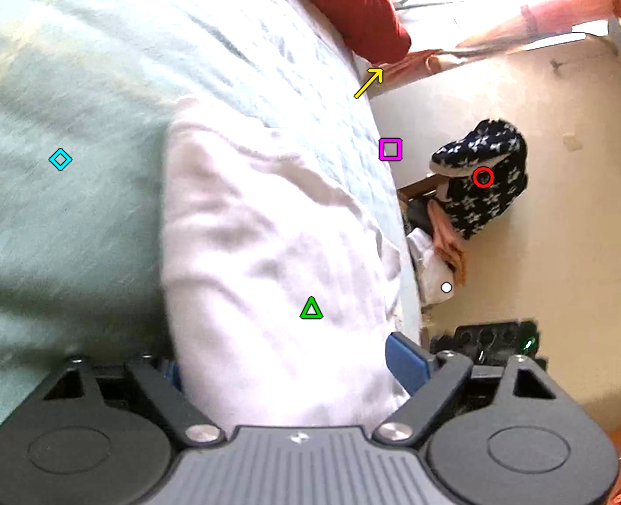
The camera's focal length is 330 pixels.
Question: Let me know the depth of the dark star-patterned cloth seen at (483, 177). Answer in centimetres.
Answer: 104.8 cm

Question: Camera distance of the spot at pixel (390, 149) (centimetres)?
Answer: 162.7 cm

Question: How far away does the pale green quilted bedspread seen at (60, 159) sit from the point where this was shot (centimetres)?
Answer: 9.0 cm

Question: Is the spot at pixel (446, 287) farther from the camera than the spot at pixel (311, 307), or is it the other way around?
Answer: The spot at pixel (446, 287)

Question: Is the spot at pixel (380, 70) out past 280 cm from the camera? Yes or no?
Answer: No

